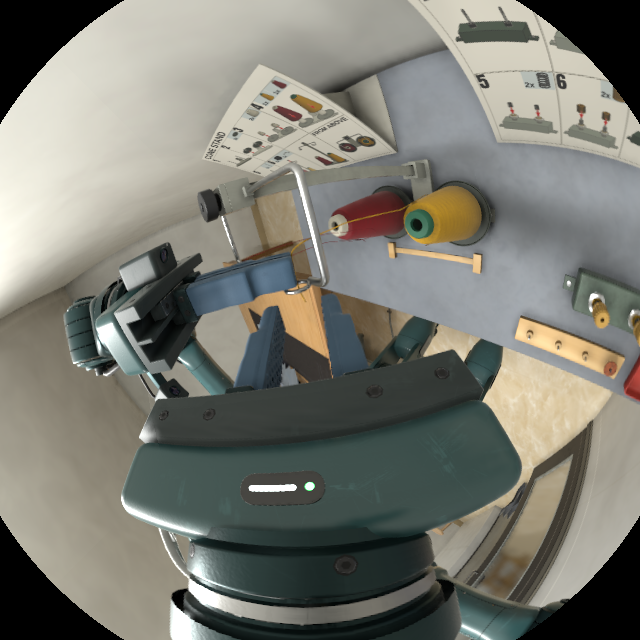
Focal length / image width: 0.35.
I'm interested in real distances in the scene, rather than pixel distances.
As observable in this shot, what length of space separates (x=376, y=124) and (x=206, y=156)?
0.444 m

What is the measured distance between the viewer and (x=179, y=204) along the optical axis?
3.928ft

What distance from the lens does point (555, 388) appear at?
0.774 meters

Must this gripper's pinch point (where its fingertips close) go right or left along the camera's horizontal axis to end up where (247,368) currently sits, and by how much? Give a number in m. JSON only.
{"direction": "left", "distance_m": 0.021}

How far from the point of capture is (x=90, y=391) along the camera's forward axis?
1.316 m

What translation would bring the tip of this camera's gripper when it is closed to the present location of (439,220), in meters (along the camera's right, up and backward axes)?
(0.150, 0.110, -0.067)

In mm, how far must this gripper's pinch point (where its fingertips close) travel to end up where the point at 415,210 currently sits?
189

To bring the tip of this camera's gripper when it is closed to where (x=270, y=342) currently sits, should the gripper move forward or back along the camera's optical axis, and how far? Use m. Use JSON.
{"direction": "back", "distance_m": 0.040}

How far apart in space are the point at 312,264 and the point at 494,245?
1.950 ft

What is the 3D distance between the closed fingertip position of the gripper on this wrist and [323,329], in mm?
860

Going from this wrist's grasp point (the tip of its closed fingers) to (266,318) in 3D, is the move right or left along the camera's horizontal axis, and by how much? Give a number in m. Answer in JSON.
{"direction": "left", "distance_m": 0.020}

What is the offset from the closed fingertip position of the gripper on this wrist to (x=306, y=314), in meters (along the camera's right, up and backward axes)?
(-0.052, 0.021, -0.911)

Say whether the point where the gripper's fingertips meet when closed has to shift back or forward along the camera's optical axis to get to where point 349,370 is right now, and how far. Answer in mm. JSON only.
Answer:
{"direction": "back", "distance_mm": 68}

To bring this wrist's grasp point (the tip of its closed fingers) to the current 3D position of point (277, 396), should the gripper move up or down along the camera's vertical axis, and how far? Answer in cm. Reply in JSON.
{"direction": "down", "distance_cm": 2.7}

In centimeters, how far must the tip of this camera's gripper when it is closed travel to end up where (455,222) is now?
23.3

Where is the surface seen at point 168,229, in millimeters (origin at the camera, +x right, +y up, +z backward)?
(-1746, 1043, -2055)

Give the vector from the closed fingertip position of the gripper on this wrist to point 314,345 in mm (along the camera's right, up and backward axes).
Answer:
(-17, -136, -1008)

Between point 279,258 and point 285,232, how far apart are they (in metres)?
2.496

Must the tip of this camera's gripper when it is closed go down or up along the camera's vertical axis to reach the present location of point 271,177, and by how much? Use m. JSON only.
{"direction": "up", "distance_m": 0.091}

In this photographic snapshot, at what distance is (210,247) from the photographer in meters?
2.444
